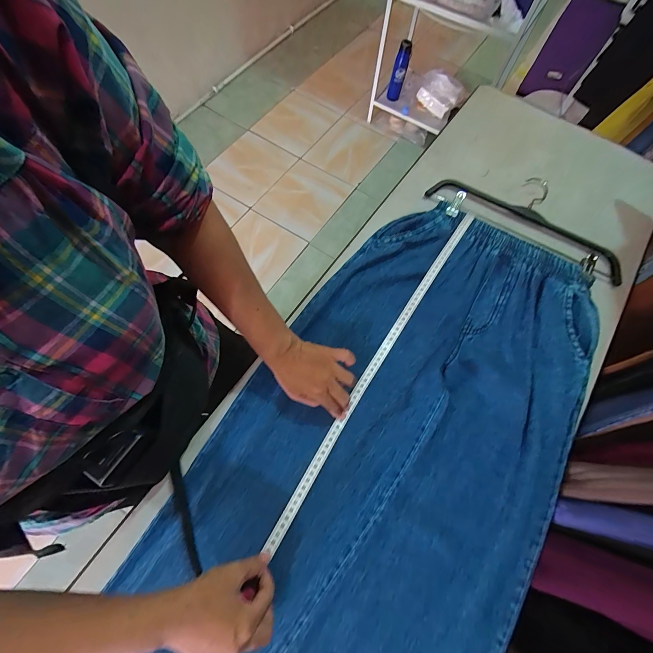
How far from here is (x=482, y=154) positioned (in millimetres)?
664

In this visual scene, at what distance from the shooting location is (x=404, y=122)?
5.094 feet

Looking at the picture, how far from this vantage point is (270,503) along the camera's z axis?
0.413 metres

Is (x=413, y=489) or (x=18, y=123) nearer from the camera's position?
(x=18, y=123)

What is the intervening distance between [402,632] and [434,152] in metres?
0.819

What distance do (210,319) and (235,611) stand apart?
1.304 ft

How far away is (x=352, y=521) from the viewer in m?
0.403

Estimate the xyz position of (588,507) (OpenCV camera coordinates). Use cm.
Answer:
(31.6, 21.9, 38.0)

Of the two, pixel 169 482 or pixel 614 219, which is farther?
pixel 614 219

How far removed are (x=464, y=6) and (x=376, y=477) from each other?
4.761ft

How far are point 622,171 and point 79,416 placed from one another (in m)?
0.907

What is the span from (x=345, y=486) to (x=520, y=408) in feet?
0.890

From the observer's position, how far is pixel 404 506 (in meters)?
0.415

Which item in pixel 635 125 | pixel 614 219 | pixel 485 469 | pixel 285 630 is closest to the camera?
pixel 285 630

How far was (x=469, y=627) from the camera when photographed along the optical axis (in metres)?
0.367

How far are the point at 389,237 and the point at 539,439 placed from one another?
1.236ft

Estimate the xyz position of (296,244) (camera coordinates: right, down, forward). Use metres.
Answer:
(-0.134, -0.368, 1.415)

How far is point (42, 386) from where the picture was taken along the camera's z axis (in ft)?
0.648

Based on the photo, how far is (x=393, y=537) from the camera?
40.6cm

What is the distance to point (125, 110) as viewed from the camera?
7.97 inches

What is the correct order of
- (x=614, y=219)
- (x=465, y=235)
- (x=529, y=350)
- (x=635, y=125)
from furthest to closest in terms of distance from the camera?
(x=635, y=125), (x=614, y=219), (x=465, y=235), (x=529, y=350)

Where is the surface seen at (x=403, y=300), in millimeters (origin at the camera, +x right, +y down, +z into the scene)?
(125, -43, 515)

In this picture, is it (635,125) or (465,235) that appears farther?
(635,125)
